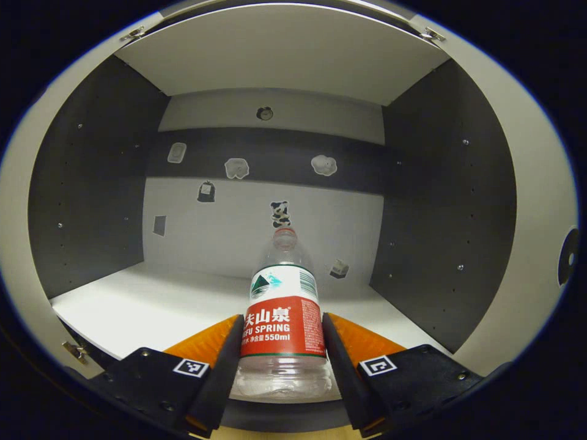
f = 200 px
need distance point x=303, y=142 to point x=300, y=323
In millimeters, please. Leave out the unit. 351
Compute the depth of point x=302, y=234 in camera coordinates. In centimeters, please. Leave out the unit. 37.2
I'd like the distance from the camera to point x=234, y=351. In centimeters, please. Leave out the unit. 9.0
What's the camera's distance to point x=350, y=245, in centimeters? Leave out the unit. 38.1
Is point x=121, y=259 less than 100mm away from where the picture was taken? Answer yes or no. No
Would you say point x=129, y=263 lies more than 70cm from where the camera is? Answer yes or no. No
